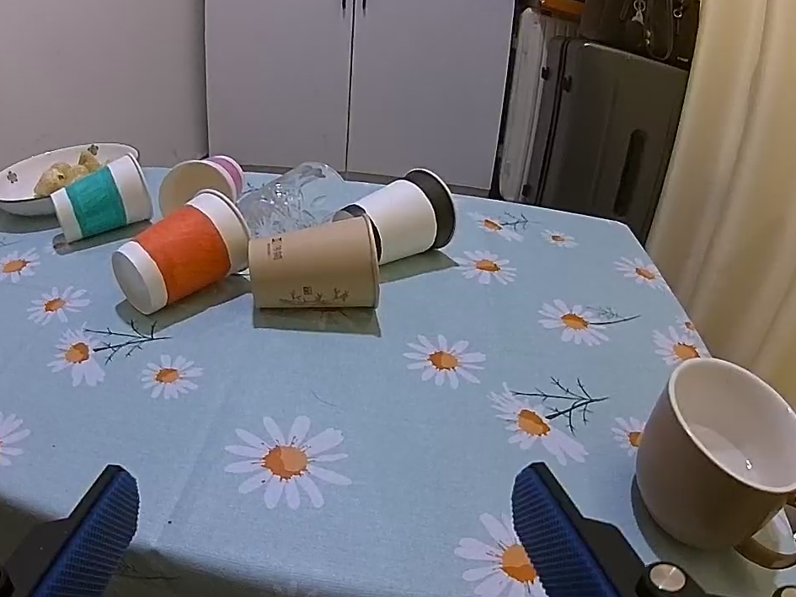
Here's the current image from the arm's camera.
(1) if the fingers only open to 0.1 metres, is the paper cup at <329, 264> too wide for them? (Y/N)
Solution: N
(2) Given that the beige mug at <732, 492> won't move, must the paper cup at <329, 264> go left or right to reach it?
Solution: right
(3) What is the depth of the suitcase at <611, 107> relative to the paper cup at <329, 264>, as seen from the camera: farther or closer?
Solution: farther
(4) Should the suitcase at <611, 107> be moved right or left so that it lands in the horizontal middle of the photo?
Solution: left
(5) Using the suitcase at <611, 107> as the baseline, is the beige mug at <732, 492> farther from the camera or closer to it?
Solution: closer
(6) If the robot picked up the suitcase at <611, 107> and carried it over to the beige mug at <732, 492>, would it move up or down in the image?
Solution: down
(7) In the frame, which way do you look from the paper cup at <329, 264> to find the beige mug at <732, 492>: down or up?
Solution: down
